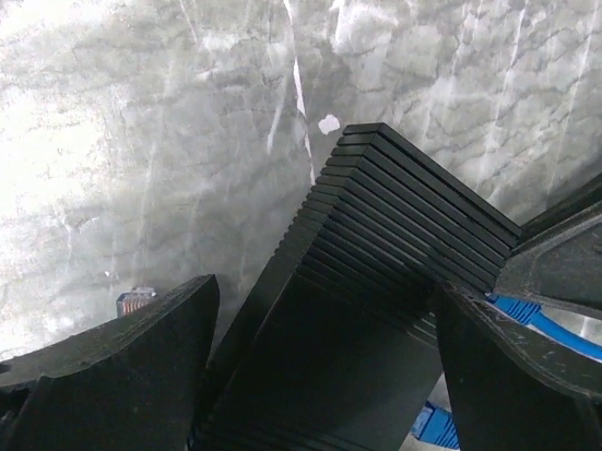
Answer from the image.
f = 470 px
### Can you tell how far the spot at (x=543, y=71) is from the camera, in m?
0.178 metres or so.

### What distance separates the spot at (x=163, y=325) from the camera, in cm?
I'd say 10.9 centimetres.

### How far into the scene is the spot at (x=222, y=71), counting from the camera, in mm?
It's roughly 149 millimetres from the lens.

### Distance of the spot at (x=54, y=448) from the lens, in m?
Maybe 0.070 metres.

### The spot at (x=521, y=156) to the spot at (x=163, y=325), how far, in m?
About 0.148 metres apart.

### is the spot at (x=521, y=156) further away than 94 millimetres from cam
yes

